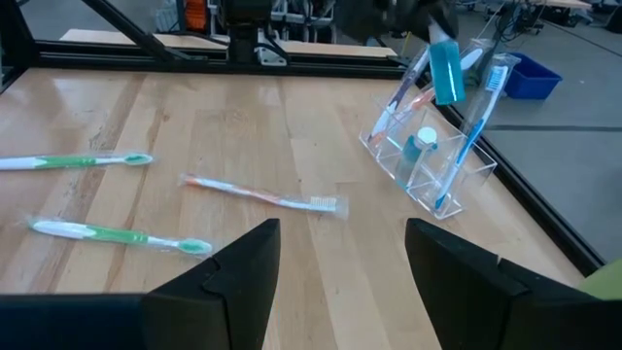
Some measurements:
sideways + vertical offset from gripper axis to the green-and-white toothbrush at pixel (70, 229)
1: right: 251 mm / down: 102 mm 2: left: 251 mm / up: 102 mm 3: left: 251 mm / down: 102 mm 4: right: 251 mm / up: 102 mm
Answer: 3
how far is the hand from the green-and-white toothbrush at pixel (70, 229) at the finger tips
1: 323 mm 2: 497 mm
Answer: 1
